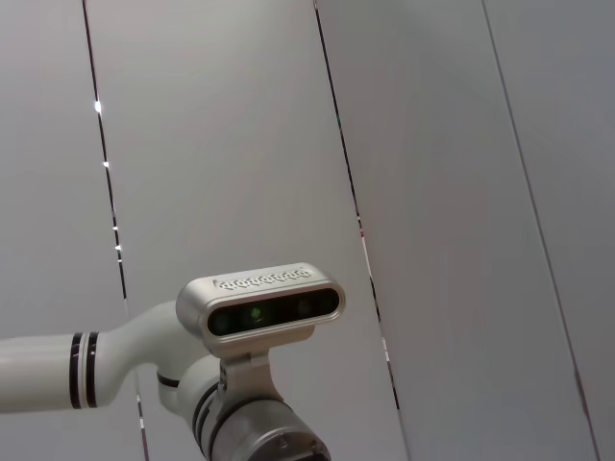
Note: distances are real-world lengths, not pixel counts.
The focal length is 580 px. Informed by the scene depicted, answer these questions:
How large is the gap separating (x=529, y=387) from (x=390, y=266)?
31.5 cm

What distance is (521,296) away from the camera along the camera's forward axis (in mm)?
687

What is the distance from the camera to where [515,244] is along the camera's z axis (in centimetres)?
68.5

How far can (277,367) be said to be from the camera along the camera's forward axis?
92.7cm

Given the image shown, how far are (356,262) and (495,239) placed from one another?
1.096 feet

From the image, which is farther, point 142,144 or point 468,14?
point 142,144

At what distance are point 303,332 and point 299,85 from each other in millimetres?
808

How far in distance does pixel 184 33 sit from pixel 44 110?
26.1 cm

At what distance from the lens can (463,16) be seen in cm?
72.1

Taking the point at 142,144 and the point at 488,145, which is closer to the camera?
the point at 488,145

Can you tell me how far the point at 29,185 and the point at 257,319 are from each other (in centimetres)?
70.4

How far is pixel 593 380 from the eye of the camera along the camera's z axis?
1.988ft

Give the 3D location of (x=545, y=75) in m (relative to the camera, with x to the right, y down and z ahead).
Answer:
(0.242, -0.164, 0.615)

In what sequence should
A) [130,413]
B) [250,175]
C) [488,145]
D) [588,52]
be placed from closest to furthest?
[588,52]
[488,145]
[130,413]
[250,175]

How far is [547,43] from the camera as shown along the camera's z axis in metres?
0.61

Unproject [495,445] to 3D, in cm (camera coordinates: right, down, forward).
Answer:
(23.6, 27.8, 76.6)

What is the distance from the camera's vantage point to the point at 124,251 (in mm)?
886

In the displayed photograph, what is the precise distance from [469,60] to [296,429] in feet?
1.85

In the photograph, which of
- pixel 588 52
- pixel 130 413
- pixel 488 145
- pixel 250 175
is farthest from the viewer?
pixel 250 175

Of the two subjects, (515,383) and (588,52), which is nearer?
(588,52)

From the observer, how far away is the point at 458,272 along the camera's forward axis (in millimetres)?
789

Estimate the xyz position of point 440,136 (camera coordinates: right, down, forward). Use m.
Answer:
(0.172, -0.130, 0.791)

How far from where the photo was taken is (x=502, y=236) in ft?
2.31
